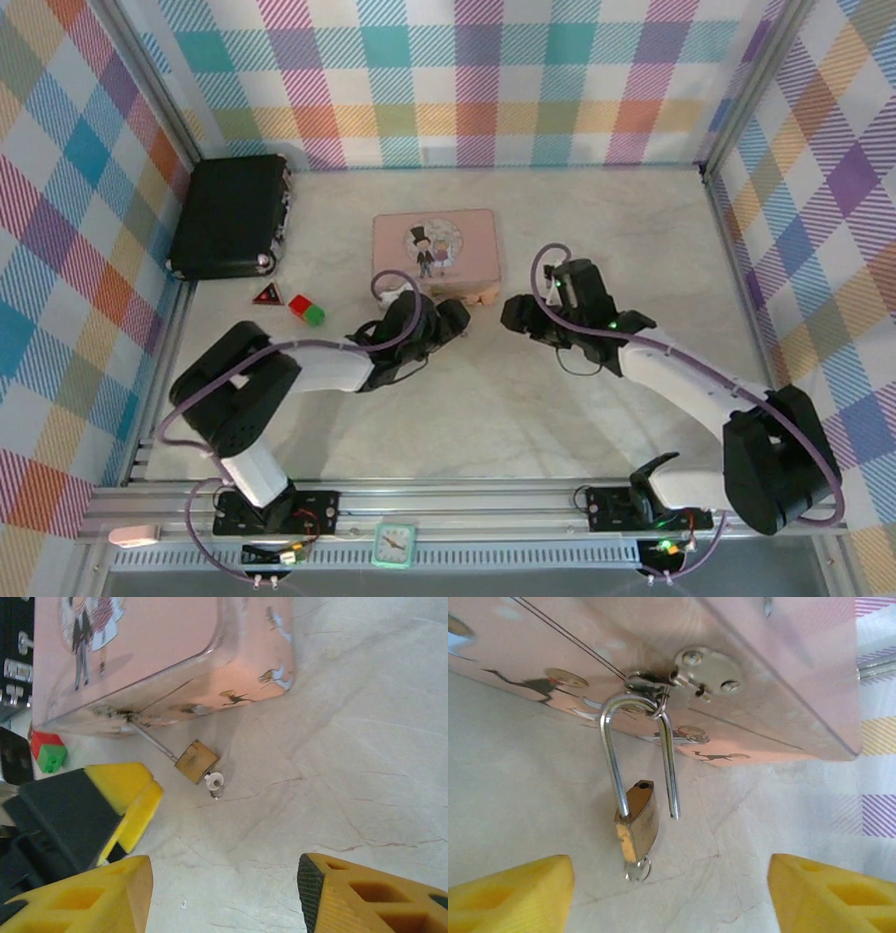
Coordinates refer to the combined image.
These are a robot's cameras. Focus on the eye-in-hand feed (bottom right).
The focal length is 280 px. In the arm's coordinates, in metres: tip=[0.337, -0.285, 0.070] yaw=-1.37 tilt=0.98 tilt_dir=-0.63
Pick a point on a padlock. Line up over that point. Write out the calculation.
Padlock: at (638, 824)
Spot straight below the gripper: (591, 853)
Offset right in the image ≈ 0.010 m
Offset up in the image ≈ 0.014 m
Image right, in the arm's axes = (cos(yaw), sin(yaw)) = (cos(-1.37), sin(-1.37)) = (0.199, -0.980)
Image up, in the arm's axes = (-sin(yaw), cos(yaw)) = (0.980, 0.199)
Move = offset right × image right + offset up × image up = 0.010 × (0.199, -0.980) + 0.014 × (0.980, 0.199) = (0.016, -0.007) m
Target = tip + move = (0.337, -0.285) + (0.016, -0.007) = (0.353, -0.292) m
Length of the move = √(0.016² + (-0.007)²) = 0.017 m
Lined up before moving (within 0.02 m)? 0.017 < 0.02, so yes
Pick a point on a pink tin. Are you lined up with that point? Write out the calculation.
Pink tin: at (777, 675)
Spot straight below the gripper: (591, 853)
Offset right in the image ≈ 0.004 m
Offset up in the image ≈ 0.058 m
Image right, in the arm's axes = (cos(yaw), sin(yaw)) = (cos(-1.37), sin(-1.37)) = (0.199, -0.980)
Image up, in the arm's axes = (-sin(yaw), cos(yaw)) = (0.980, 0.199)
Move = offset right × image right + offset up × image up = 0.004 × (0.199, -0.980) + 0.058 × (0.980, 0.199) = (0.058, 0.008) m
Target = tip + move = (0.337, -0.285) + (0.058, 0.008) = (0.395, -0.277) m
Length of the move = √(0.058² + 0.008²) = 0.059 m
Lined up (within 0.02 m)? 0.059 ≥ 0.02, so no
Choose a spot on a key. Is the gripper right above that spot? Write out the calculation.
Key: at (638, 868)
Spot straight below the gripper: (591, 853)
Offset right in the image ≈ 0.028 m
Offset up in the image ≈ -0.011 m
Image right, in the arm's axes = (cos(yaw), sin(yaw)) = (cos(-1.37), sin(-1.37)) = (0.199, -0.980)
Image up, in the arm's axes = (-sin(yaw), cos(yaw)) = (0.980, 0.199)
Move = offset right × image right + offset up × image up = 0.028 × (0.199, -0.980) + (-0.011) × (0.980, 0.199) = (-0.005, -0.030) m
Target = tip + move = (0.337, -0.285) + (-0.005, -0.030) = (0.332, -0.315) m
Length of the move = √((-0.005)² + (-0.030)²) = 0.030 m
Lined up (within 0.02 m)? 0.030 ≥ 0.02, so no
